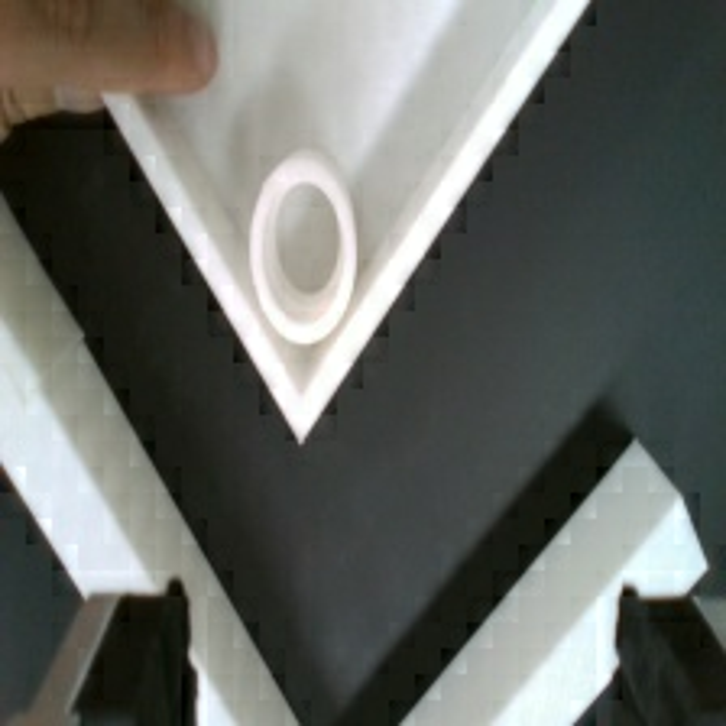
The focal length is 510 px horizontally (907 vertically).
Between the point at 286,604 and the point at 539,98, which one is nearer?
the point at 539,98

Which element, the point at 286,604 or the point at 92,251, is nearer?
the point at 92,251

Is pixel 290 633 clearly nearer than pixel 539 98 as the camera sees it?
No

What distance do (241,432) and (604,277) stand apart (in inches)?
5.52

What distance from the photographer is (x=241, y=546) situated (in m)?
0.201

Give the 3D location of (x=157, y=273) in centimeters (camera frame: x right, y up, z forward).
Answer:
(-7.5, 1.7, 18.3)

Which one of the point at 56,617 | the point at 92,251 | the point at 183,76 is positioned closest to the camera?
the point at 183,76

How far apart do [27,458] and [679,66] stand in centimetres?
23.3

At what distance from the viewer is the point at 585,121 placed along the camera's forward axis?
18.2cm

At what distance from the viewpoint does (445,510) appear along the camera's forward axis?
0.204 metres

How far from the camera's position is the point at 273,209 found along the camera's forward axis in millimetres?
168

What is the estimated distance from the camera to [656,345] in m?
0.197

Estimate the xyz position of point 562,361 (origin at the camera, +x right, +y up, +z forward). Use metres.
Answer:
(0.074, -0.001, 0.196)

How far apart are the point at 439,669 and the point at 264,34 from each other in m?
0.155

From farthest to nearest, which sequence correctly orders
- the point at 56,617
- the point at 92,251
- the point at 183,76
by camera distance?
the point at 56,617 > the point at 92,251 > the point at 183,76

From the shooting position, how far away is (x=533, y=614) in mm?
198

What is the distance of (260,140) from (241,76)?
1.3cm

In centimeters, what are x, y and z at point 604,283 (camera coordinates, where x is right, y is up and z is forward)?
(8.8, 1.6, 19.2)

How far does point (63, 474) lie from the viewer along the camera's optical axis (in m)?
0.167

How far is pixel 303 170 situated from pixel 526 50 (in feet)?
0.235

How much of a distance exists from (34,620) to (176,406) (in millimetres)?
80

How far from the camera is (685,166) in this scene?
0.187 meters

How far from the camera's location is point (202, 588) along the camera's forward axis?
0.192 meters
